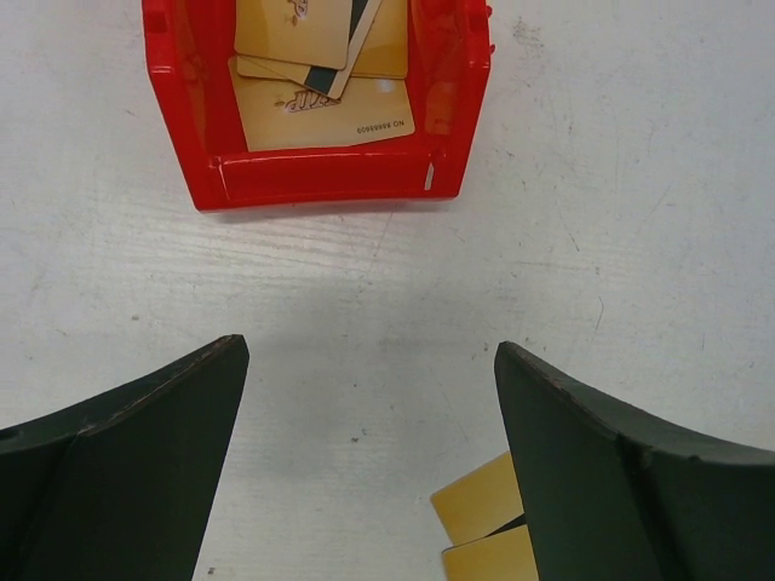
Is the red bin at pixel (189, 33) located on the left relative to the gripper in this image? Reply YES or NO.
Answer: YES
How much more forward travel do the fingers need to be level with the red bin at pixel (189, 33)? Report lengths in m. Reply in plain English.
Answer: The approach depth from the fingertips to the red bin at pixel (189, 33) is about 0.104 m.
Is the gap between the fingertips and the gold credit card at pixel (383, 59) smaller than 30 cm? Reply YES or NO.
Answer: YES
